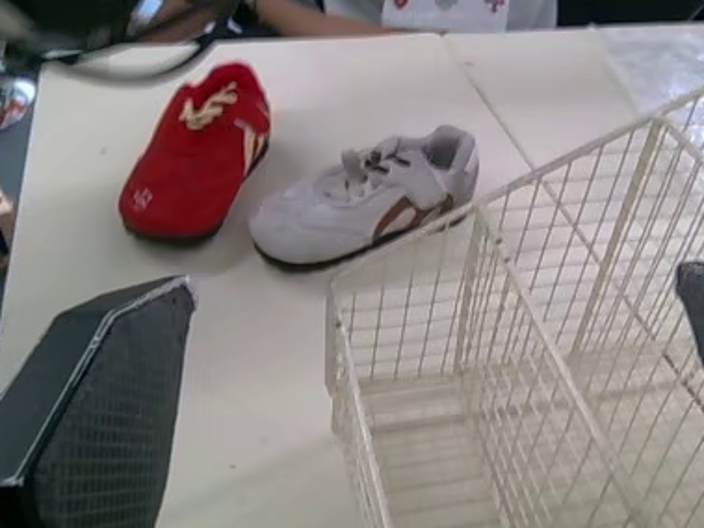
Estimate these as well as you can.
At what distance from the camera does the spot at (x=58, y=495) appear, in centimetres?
6.4 cm

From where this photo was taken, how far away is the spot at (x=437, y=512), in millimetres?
356 mm

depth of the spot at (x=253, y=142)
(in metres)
0.526 m

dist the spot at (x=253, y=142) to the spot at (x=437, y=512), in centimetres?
29.3 cm

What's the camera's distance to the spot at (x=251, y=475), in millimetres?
368 mm

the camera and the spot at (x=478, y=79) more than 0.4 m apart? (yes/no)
yes

